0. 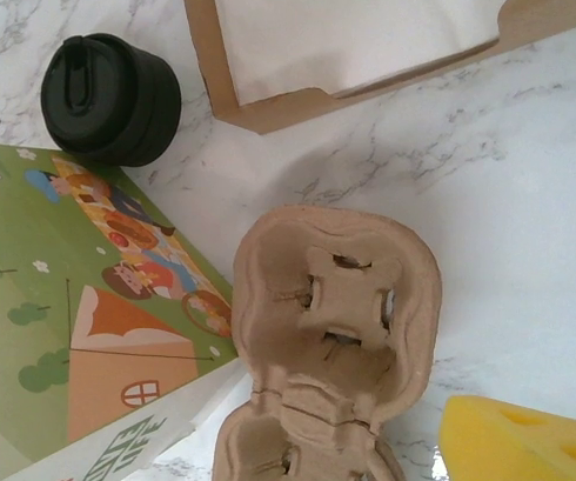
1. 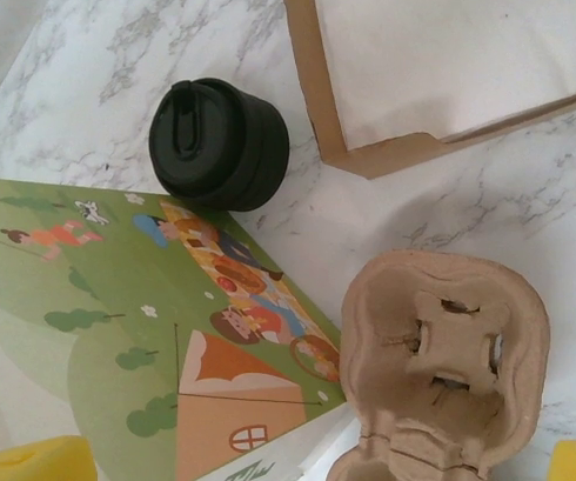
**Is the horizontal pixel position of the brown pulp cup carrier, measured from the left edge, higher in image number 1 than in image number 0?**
Yes.

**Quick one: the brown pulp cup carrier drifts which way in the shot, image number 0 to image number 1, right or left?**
Right.

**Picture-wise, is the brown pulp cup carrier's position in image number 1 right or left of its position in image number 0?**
Right.

